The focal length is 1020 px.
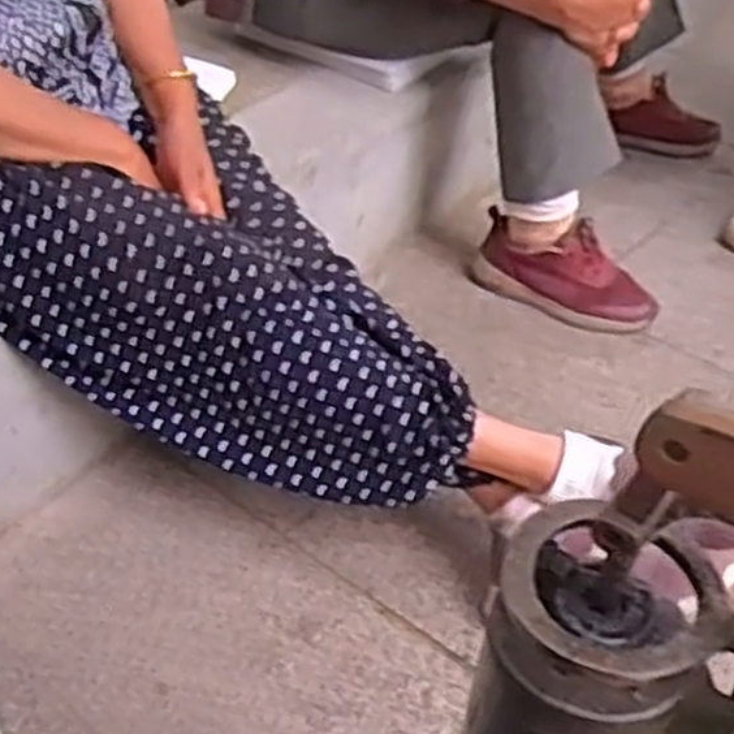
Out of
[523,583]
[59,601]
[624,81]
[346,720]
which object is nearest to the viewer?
[523,583]

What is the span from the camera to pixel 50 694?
100.5 cm

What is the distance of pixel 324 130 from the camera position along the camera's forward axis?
139.2cm

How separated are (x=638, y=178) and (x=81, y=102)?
3.696 ft

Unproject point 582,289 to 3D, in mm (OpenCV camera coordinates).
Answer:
(285, -102, 1473)

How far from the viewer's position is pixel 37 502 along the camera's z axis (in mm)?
1188

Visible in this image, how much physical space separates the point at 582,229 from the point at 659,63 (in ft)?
2.718

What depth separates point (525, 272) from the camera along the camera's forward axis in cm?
149.4

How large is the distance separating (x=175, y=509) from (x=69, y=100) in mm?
487

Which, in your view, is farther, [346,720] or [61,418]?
[61,418]

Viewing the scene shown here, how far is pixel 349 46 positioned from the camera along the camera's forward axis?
144.4 cm

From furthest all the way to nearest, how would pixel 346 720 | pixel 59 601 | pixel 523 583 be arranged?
pixel 59 601 > pixel 346 720 > pixel 523 583

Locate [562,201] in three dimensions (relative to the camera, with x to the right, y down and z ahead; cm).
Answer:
(25.5, -22.0, 146.4)

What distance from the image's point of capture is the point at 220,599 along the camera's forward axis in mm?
1102

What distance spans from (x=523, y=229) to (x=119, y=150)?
0.670m

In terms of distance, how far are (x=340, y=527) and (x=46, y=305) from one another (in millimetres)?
424

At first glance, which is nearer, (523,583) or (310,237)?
(523,583)

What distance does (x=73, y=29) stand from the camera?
1005 millimetres

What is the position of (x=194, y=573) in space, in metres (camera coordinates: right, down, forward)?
(-0.196, 0.235, 1.130)

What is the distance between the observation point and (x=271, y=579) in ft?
3.683

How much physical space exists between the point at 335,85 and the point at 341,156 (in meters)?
0.181

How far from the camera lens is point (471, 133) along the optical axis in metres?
1.641

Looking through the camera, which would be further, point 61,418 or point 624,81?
point 624,81
